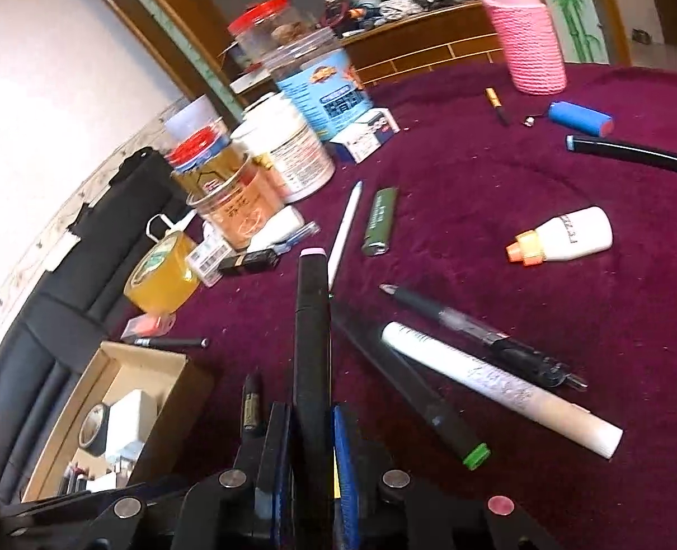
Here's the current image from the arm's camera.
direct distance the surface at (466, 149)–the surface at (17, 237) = 1.558 metres.
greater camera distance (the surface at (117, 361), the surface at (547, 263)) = The surface at (117, 361).
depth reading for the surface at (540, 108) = 0.316 metres.
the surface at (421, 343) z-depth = 0.181 metres.
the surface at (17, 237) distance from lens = 0.944 metres.
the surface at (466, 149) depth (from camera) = 0.321 metres.
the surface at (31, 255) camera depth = 0.990 metres.
